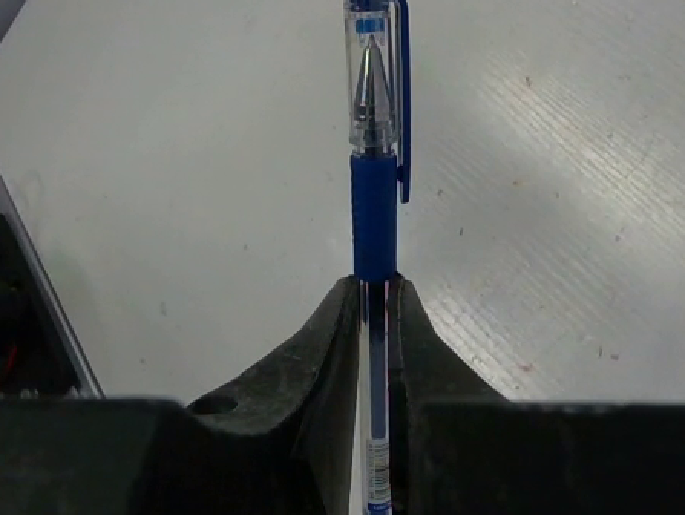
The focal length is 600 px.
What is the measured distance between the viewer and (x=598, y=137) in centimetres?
28.3

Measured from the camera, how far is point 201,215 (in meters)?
0.433

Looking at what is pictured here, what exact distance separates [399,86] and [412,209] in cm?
21.4

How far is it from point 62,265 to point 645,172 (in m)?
0.450

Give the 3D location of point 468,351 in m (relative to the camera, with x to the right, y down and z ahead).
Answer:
(0.065, 0.048, 0.309)

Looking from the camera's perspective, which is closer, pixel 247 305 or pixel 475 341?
pixel 475 341

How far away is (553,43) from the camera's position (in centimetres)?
30.1

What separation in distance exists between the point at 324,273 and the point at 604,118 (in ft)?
0.591

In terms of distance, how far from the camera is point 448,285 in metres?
0.320

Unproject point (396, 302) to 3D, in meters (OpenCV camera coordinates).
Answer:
(0.011, 0.009, 0.122)

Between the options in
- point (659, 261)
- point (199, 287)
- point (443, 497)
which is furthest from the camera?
point (199, 287)

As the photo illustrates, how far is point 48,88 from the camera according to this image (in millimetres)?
569

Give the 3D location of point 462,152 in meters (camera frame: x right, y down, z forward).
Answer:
(0.066, -0.058, 0.324)

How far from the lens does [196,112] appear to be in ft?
1.476

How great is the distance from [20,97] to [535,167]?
514 mm

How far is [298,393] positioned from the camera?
80mm

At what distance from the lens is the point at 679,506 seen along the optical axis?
2.9cm

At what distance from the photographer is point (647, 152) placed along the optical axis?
0.270 metres

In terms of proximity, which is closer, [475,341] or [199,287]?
[475,341]

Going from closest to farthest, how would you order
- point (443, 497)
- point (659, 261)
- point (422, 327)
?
point (443, 497) → point (422, 327) → point (659, 261)

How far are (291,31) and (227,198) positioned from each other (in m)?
0.123

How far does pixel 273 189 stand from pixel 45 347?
9.56 inches

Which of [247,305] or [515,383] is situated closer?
[515,383]
